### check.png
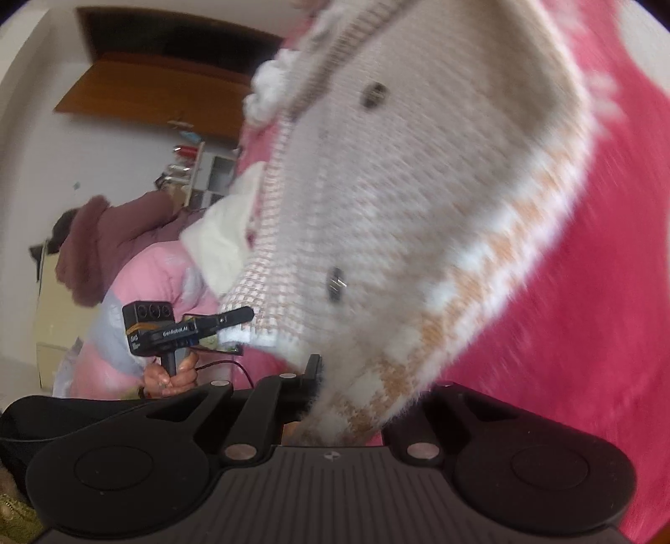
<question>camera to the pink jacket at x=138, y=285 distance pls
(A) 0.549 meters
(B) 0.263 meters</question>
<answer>(A)</answer>
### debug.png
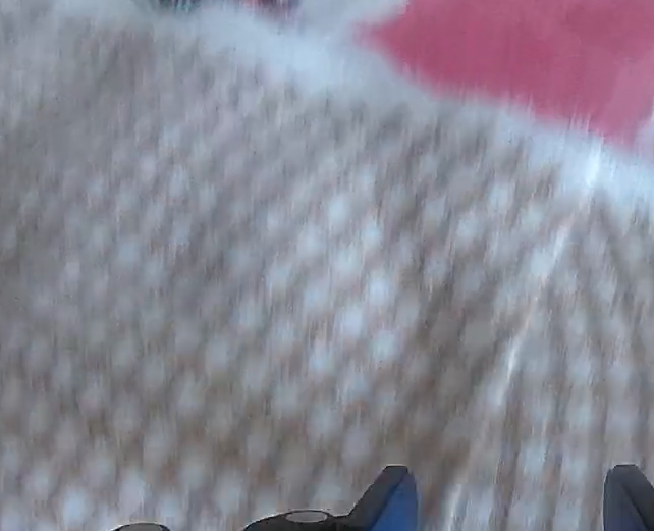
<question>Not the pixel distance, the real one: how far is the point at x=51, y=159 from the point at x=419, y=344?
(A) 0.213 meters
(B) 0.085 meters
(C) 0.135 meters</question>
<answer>(C)</answer>
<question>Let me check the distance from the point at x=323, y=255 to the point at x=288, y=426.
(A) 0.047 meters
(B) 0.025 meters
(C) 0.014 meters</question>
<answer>(A)</answer>
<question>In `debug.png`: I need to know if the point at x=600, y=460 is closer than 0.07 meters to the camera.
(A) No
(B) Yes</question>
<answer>(A)</answer>
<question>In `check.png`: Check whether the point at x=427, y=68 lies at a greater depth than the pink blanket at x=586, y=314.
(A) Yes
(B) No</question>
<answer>(A)</answer>
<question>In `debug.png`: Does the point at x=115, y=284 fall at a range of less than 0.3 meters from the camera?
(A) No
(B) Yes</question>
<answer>(B)</answer>
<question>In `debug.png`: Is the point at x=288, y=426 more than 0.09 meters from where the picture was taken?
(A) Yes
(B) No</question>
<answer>(A)</answer>
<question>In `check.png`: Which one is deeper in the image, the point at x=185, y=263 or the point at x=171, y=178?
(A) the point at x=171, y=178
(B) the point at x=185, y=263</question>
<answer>(A)</answer>
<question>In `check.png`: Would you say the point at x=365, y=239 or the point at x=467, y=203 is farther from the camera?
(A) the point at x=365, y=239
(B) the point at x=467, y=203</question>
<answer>(A)</answer>
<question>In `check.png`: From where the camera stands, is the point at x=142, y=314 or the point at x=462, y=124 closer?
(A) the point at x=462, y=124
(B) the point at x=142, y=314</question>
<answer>(A)</answer>
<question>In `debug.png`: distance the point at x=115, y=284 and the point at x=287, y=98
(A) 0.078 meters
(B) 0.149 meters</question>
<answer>(A)</answer>
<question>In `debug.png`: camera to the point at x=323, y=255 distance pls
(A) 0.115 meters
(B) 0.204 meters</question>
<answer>(B)</answer>
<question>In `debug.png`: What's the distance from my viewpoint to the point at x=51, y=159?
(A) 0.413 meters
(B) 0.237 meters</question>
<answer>(B)</answer>
